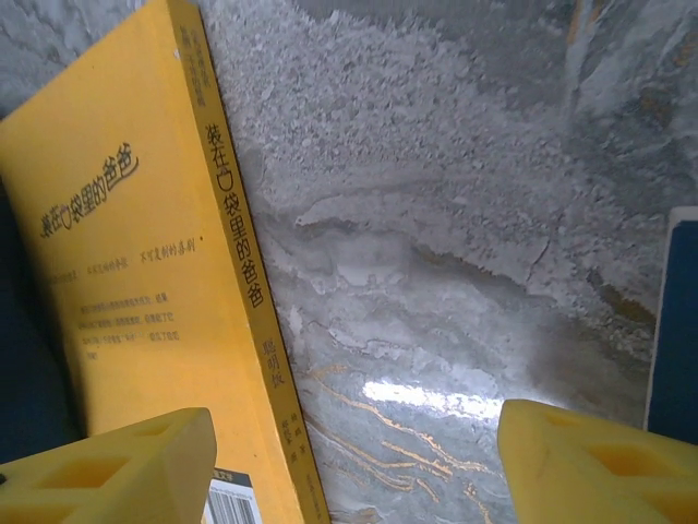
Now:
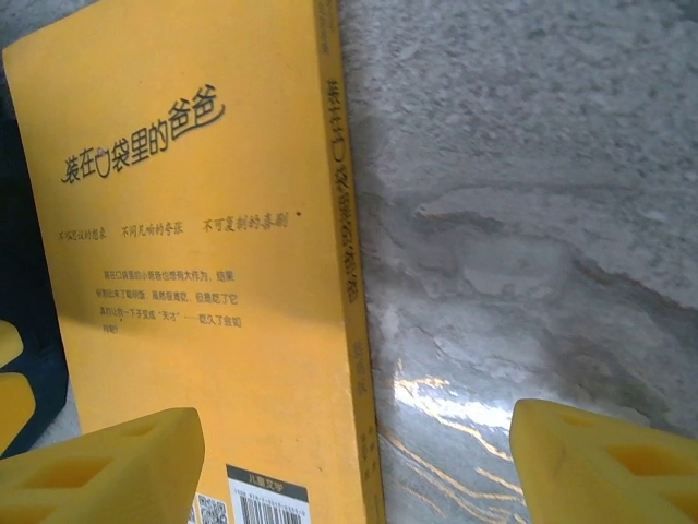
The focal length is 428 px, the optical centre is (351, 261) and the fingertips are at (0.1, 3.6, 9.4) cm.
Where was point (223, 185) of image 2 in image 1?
[149, 222]
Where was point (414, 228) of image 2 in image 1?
[297, 237]
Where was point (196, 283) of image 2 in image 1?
[143, 307]
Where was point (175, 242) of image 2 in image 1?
[124, 275]
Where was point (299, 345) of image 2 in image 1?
[221, 348]
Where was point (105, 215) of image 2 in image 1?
[74, 260]
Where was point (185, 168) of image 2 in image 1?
[120, 213]
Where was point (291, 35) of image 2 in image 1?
[173, 95]
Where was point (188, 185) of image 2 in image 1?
[126, 225]
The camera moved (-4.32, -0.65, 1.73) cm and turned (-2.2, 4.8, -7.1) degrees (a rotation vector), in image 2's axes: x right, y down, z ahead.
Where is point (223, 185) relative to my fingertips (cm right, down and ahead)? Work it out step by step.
In image 1: (149, 222)
Lens distortion: small
Corrected for the turn = (149, 222) rotated by (2.2, -4.8, 7.1) degrees = (110, 175)
Parallax in x = 110 − 223 = -113 px
Pixels from centre = 110 − 351 = -241 px
Depth = (focal length × move right − pixels from centre × move ahead) / parallax = (428 × (-4.32) − (-241) × 1.73) / (-113) = (-1848.96 − (-416.93)) / (-113) = -1432.03 / (-113) = 12.7 cm
Right of the camera = (x − centre x) × depth / focal length = (223 − 351) × 12.7 / 428 = -3.8 cm
Down from the camera = (y − centre y) × depth / focal length = (185 − 261) × 12.7 / 428 = -2.3 cm
From the fingertips = (right, down, depth) − fingertips = (-3.8, -2.3, 12.7) − (0.1, 3.6, 9.4) = (-3.9, -5.9, 3.3) cm
Between the fingers? no
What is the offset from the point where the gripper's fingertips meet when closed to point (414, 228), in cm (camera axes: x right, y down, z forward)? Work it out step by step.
In image 1: (297, 237)
Lens distortion: small
Corrected for the turn = (297, 237) rotated by (2.2, -4.8, 7.1) degrees = (264, 211)
Parallax in x = 264 − 414 = -150 px
Pixels from centre = 264 − 351 = -87 px
Depth = (focal length × move right − pixels from centre × move ahead) / parallax = (428 × (-4.32) − (-87) × 1.73) / (-150) = (-1848.96 − (-150.51)) / (-150) = -1698.45 / (-150) = 11.3 cm
Right of the camera = (x − centre x) × depth / focal length = (414 − 351) × 11.3 / 428 = 1.7 cm
Down from the camera = (y − centre y) × depth / focal length = (228 − 261) × 11.3 / 428 = -0.9 cm
From the fingertips = (right, down, depth) − fingertips = (1.7, -0.9, 11.3) − (0.1, 3.6, 9.4) = (1.6, -4.5, 1.9) cm
Between the fingers? no
